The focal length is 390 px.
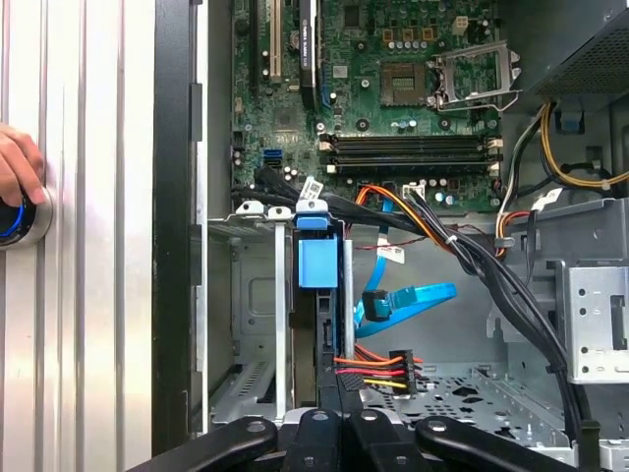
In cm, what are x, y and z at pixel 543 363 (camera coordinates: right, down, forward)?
(17.7, 9.4, 29.5)

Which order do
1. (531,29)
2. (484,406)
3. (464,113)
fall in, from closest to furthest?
(484,406)
(531,29)
(464,113)

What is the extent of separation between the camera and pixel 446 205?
352mm

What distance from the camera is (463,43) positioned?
357 mm

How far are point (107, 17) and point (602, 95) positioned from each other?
1.546 ft

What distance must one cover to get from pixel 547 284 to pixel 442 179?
0.14 m

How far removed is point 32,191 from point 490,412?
0.43 m

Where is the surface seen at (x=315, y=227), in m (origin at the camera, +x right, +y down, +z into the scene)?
(0.002, -0.007, 0.209)

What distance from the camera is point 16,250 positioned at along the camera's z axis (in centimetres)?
38.1

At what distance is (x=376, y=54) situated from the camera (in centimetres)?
36.0

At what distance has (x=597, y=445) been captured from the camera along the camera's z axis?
19.5 cm

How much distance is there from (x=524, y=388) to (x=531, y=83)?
248mm

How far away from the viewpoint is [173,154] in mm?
200

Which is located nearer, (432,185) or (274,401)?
(274,401)

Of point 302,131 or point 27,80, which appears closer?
point 302,131

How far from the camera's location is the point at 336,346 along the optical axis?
21.9 centimetres

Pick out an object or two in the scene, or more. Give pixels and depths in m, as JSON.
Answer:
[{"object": "disk", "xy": [320, 260], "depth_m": 0.212}, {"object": "round knob", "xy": [22, 218], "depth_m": 0.356}]

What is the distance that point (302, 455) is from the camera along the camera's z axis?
3.66 inches
